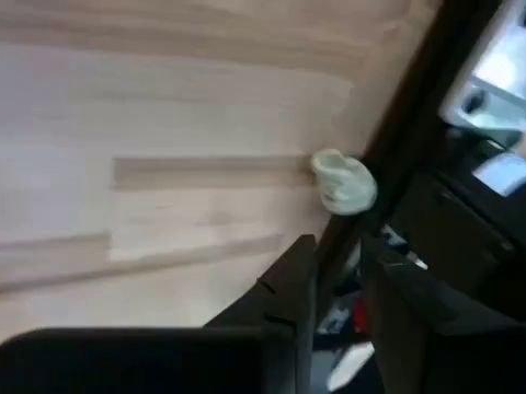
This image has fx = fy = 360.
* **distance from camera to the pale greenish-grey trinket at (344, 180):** 13.4 centimeters
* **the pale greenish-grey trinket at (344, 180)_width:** 2.1 centimeters
